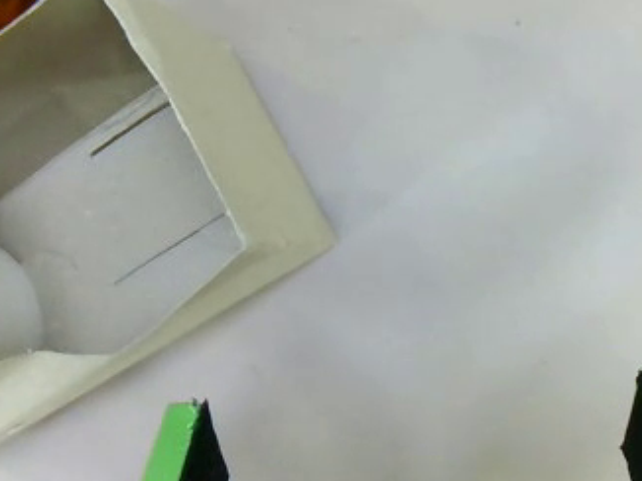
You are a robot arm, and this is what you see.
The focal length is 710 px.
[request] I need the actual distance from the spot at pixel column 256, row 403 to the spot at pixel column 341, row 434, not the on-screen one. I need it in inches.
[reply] Around 1.2 in.
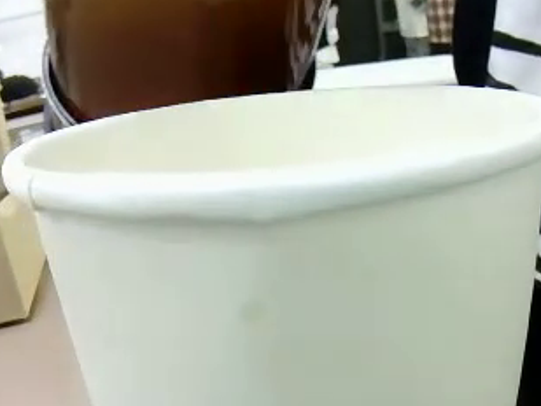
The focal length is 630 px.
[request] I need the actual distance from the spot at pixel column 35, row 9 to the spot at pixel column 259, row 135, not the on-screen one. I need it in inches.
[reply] Around 248.2 in.
